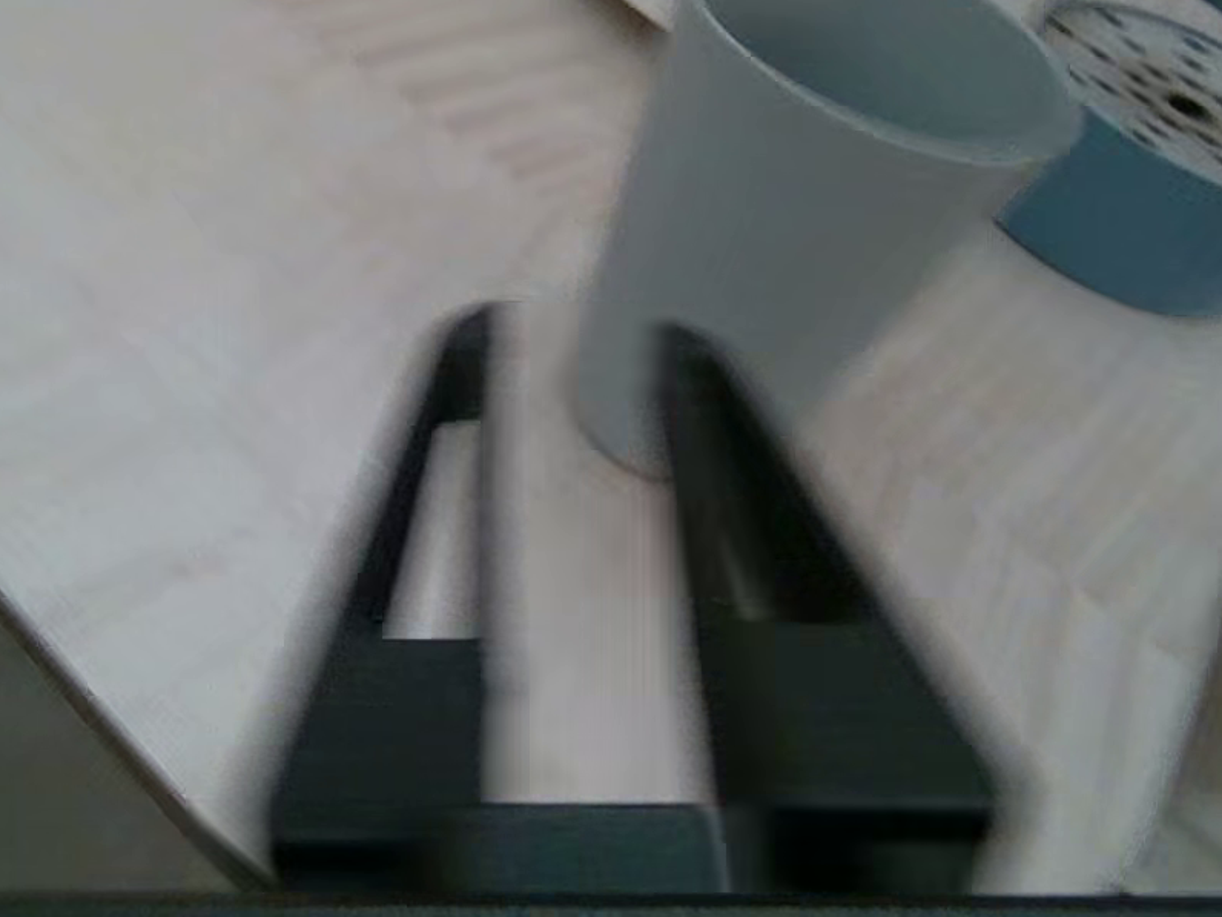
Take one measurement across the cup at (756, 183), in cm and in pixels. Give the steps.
Actual span ~ 6.7 cm
Opposite edges: (656, 84), (889, 314)
Span in pixels = sqrt((889 - 656)**2 + (314 - 84)**2) = 327 px
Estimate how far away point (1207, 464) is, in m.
0.31
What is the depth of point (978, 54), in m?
0.21
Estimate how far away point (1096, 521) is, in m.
0.29
